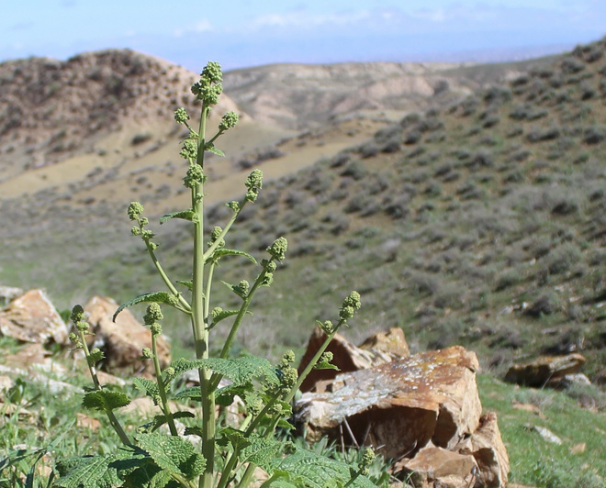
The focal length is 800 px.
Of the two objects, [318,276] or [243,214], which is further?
[243,214]

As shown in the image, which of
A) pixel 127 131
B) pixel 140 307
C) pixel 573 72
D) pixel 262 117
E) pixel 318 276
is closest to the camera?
pixel 140 307

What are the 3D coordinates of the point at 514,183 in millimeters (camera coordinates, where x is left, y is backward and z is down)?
(-5024, -20126, -1429)

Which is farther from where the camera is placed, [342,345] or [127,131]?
[127,131]

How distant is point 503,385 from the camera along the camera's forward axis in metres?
10.1

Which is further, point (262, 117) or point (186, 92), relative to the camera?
point (262, 117)

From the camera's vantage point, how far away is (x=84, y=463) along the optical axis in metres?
2.21

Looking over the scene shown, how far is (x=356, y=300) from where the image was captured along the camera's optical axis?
2.19 meters

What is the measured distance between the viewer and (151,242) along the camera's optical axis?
2200 millimetres

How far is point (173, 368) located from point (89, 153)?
49.4 meters

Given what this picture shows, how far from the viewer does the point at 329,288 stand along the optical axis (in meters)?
17.0

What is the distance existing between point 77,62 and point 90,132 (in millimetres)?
9000

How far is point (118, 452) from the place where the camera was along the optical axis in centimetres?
225

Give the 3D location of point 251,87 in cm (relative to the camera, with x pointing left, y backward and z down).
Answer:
(514, -7818, -1502)

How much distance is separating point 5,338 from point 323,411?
2615 millimetres

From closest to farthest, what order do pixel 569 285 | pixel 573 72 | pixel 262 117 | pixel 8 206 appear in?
pixel 569 285
pixel 573 72
pixel 8 206
pixel 262 117

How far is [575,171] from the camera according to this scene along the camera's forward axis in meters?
19.5

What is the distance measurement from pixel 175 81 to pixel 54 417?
2104 inches

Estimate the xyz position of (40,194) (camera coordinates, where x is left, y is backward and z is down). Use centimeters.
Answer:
(1406, -4178, -272)

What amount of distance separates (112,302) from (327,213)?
15.7 m

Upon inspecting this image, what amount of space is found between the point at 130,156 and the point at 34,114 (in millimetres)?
13066

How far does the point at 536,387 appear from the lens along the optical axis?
1087 cm

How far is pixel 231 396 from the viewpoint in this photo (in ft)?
7.19
